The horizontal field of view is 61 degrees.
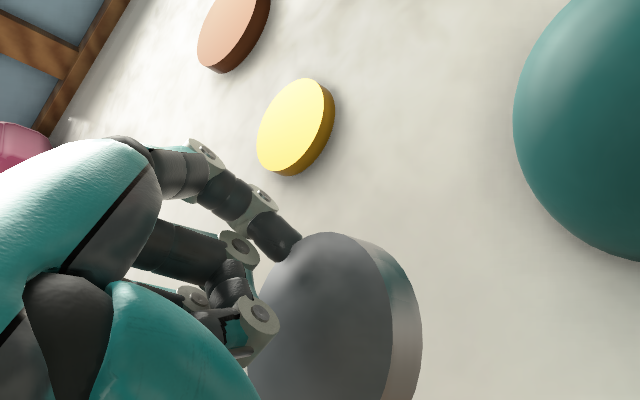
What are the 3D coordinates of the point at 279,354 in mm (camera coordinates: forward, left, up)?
(114, 9, -33)

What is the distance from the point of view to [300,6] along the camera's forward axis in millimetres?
402

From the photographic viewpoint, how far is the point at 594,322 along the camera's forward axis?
190 mm

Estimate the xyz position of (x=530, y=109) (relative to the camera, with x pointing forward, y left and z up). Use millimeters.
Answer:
(185, -72, 31)

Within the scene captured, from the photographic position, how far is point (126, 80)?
2.077ft

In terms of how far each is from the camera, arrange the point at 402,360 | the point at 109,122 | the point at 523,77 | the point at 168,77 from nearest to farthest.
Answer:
1. the point at 402,360
2. the point at 523,77
3. the point at 168,77
4. the point at 109,122

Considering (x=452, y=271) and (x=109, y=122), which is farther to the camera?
(x=109, y=122)

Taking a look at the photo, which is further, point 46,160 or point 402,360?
point 402,360

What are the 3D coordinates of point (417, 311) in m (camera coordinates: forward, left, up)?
(0.099, -0.018, -0.020)

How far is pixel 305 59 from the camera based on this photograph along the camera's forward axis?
375 mm

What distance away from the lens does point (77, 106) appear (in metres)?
0.748

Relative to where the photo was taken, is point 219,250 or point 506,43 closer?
point 219,250

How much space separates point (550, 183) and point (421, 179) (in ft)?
0.287

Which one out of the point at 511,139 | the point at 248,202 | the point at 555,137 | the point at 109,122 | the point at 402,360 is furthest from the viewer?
the point at 109,122

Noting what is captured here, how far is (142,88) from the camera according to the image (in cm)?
58.7

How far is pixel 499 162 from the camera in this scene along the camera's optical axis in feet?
0.781

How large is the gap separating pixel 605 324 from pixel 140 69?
55.3 cm

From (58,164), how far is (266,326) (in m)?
0.046

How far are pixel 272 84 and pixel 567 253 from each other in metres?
0.253

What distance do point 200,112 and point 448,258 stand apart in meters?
0.294

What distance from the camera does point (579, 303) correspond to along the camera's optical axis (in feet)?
0.642

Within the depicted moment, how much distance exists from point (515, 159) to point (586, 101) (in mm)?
71

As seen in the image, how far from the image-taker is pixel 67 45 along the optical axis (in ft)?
2.450
